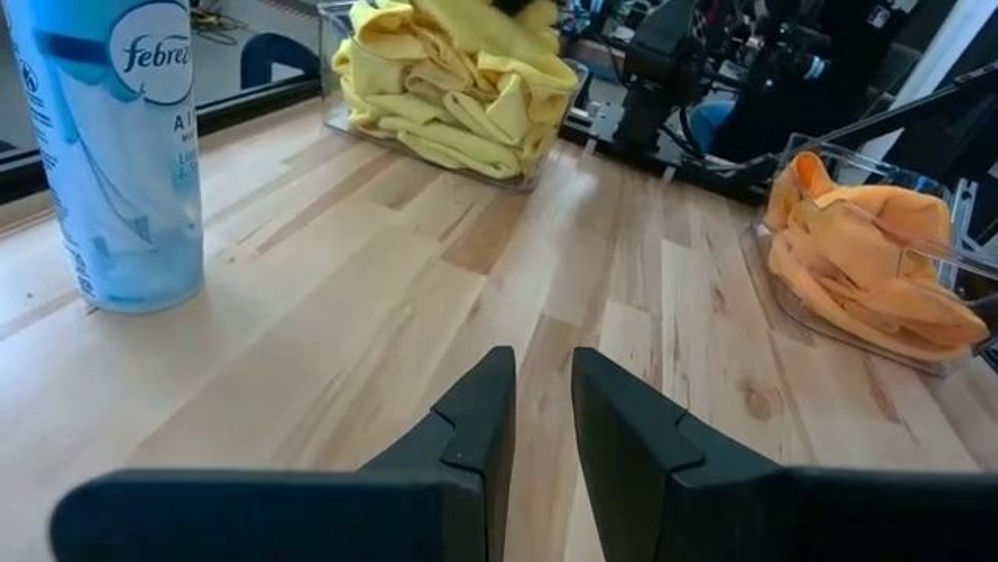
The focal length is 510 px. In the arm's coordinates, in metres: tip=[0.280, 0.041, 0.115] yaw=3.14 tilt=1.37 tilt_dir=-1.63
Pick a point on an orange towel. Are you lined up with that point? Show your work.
Orange towel: pixel (847, 263)
Going straight down, the gripper lands: below the picture
Error right in the picture ~ 0.297 m
Error up in the picture ~ 0.275 m
Picture right, in the arm's axes = (cos(yaw), sin(yaw)) = (cos(3.14), sin(3.14)) = (-1.000, 0.002)
Picture up, in the arm's axes = (-sin(yaw), cos(yaw)) = (-0.002, -1.000)
Move = error right * picture right + error up * picture up = 0.297 * (-1.000, 0.002) + 0.275 * (-0.002, -1.000) = (-0.298, -0.274) m
New position = tip + move = (0.280, 0.041) + (-0.298, -0.274) = (-0.018, -0.233) m
Length of the move = sqrt((-0.298)**2 + (-0.274)**2) = 0.405 m
Lined up (within 0.02 m)? 0.405 >= 0.02, so no
